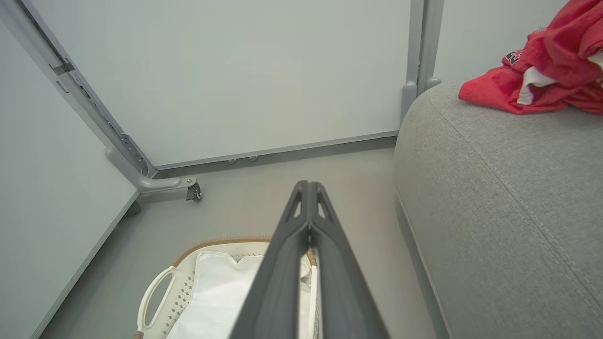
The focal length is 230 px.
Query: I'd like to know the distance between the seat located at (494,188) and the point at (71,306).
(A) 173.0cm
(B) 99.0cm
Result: B
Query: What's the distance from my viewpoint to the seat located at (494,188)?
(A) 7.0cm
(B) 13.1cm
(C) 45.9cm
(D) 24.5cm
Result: D
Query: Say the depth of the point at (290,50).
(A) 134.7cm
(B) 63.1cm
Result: B
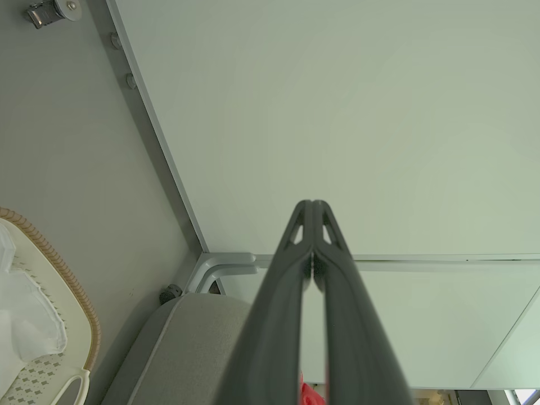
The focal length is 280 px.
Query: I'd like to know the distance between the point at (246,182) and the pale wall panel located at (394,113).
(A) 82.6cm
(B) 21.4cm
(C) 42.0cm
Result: C
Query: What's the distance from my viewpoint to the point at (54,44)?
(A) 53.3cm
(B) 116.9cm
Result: A
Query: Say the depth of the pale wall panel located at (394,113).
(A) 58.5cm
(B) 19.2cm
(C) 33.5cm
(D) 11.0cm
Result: A
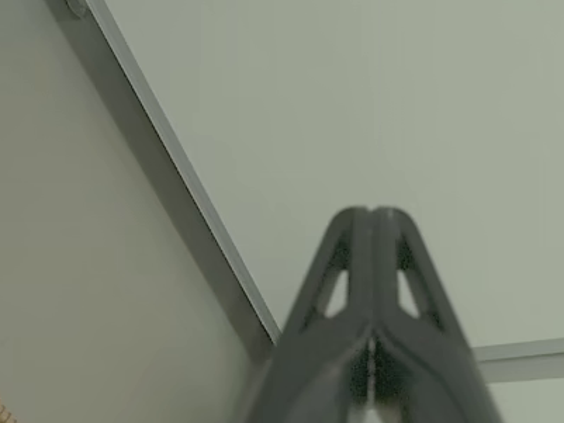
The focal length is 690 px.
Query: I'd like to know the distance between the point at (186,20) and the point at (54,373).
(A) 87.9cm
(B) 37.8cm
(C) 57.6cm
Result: B
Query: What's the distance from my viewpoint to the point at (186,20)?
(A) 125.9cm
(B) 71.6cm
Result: B
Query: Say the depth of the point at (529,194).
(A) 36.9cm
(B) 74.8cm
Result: B
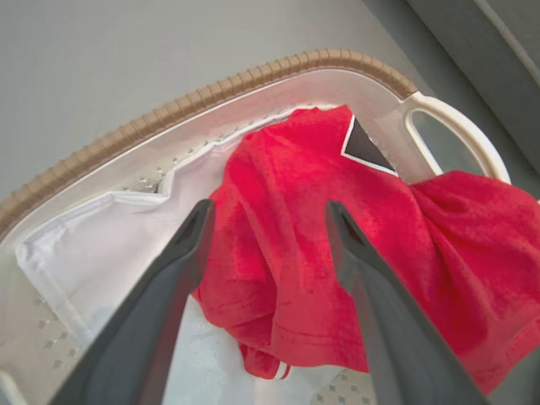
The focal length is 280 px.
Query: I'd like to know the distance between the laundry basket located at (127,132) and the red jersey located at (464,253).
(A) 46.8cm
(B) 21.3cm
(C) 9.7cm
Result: B
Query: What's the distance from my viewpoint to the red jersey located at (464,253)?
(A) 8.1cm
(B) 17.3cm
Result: B
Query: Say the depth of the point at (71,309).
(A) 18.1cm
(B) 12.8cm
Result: A
